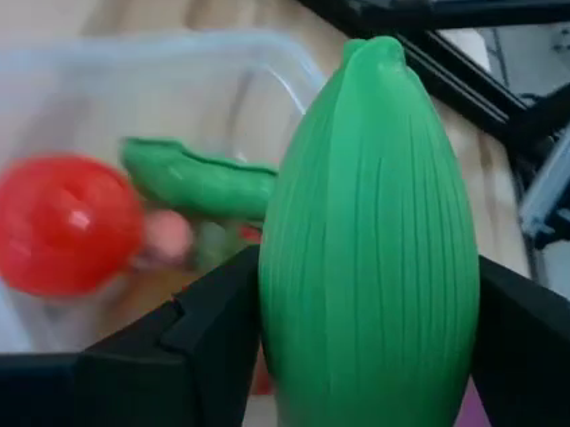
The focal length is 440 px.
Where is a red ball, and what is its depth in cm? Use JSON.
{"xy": [58, 222], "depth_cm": 16.2}
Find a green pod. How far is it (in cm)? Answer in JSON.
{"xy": [197, 178], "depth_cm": 21.6}
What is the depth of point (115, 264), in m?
0.173
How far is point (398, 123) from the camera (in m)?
0.076
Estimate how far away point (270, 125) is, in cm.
32.3
